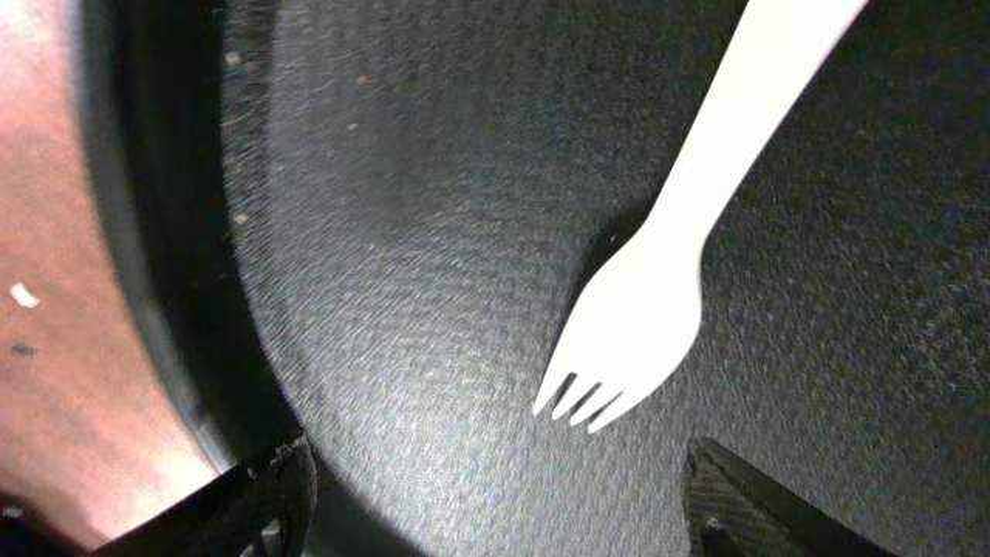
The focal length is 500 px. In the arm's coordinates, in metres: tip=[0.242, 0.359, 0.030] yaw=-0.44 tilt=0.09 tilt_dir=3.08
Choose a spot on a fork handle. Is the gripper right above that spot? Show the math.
Fork handle: at (789, 30)
Going straight down, the gripper lands at: (502, 355)
Gap right in the image: about 0.050 m
Gap up in the image: about 0.073 m
Image right, in the arm's axes = (cos(yaw), sin(yaw)) = (cos(-0.44), sin(-0.44)) = (0.905, -0.426)
Image up, in the arm's axes = (-sin(yaw), cos(yaw)) = (0.426, 0.905)
Move = gap right * image right + gap up * image up = 0.050 * (0.905, -0.426) + 0.073 * (0.426, 0.905) = (0.076, 0.045) m
Goal = tip + move = (0.242, 0.359) + (0.076, 0.045) = (0.318, 0.404) m
Distance to move = sqrt(0.076^2 + 0.045^2) = 0.088 m
Lined up (within 0.02 m)? 0.088 >= 0.02, so no
